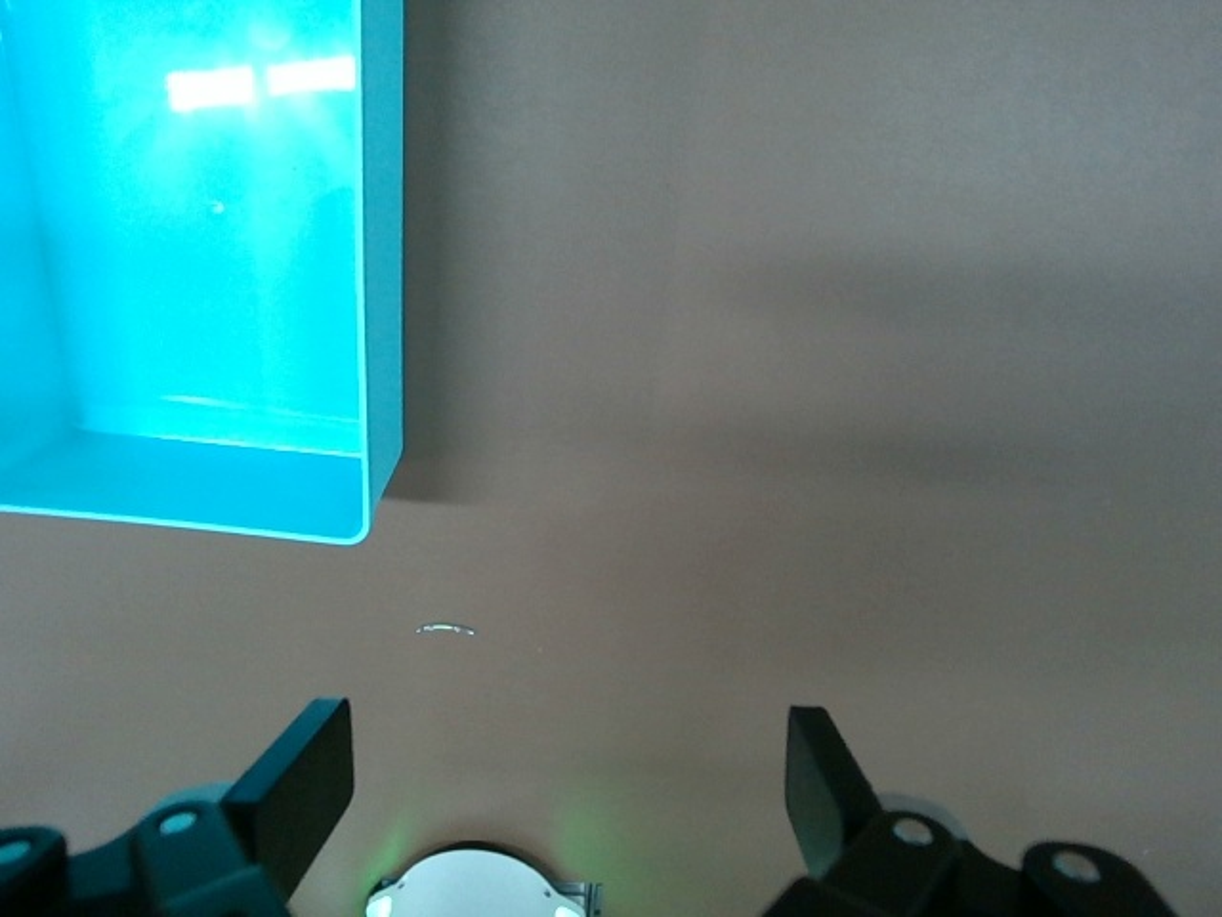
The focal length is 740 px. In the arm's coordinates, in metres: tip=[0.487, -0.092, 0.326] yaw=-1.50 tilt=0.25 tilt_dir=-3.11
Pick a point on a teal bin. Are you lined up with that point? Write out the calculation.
Teal bin: pixel (201, 151)
Going straight down, the gripper lands at: (604, 392)
Offset right in the picture: about -0.229 m
Offset up in the picture: about 0.149 m
Picture right, in the arm's axes = (cos(yaw), sin(yaw)) = (cos(-1.50), sin(-1.50)) = (0.071, -0.997)
Picture up, in the arm's axes = (-sin(yaw), cos(yaw)) = (0.997, 0.071)
Move = offset right * picture right + offset up * picture up = -0.229 * (0.071, -0.997) + 0.149 * (0.997, 0.071) = (0.132, 0.239) m
Target = tip + move = (0.487, -0.092) + (0.132, 0.239) = (0.619, 0.147) m
Length of the move = sqrt(0.132^2 + 0.239^2) = 0.273 m
Lined up (within 0.02 m)? 0.273 >= 0.02, so no
